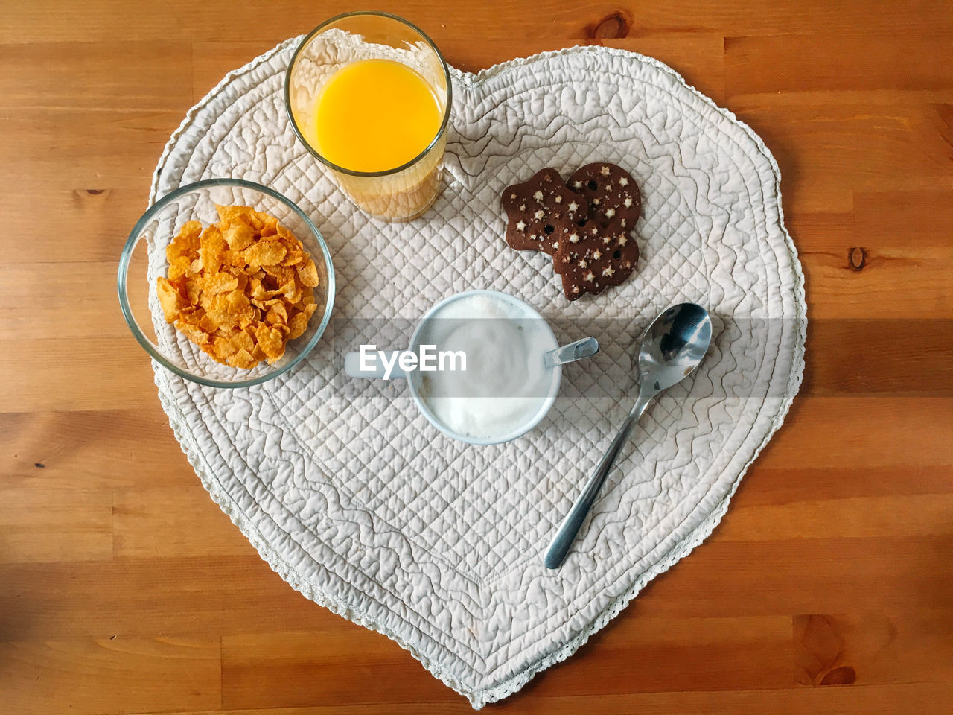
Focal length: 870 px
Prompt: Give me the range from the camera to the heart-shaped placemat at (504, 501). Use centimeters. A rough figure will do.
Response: 49

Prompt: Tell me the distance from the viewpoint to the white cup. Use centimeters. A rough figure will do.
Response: 47

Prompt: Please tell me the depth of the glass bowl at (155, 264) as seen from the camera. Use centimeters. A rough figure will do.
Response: 48

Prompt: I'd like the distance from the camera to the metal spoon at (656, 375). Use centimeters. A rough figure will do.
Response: 48

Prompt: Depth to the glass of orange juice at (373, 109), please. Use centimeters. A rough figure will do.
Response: 45

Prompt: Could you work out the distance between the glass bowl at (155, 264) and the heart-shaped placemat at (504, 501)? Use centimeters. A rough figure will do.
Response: 24

